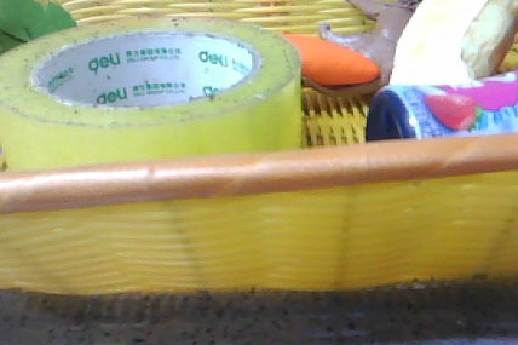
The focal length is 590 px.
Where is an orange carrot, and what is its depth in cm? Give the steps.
Position in the image: (334, 61)
Opposite edges: (323, 86), (334, 43)
Span in the image = √((334 - 323)² + (86 - 43)²) = 44 px
True span ≈ 2.3 cm
Distance from the camera = focal length · true span / span in the image = 590 · 2.3 / 44 = 30.8 cm
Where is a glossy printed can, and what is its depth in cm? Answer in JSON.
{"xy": [493, 97], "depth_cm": 19.9}
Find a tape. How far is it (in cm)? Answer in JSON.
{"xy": [143, 91], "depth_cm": 26.2}
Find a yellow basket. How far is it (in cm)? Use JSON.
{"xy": [288, 228], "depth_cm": 15.0}
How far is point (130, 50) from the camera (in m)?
0.251
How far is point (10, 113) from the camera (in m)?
0.184
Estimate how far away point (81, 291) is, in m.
0.180
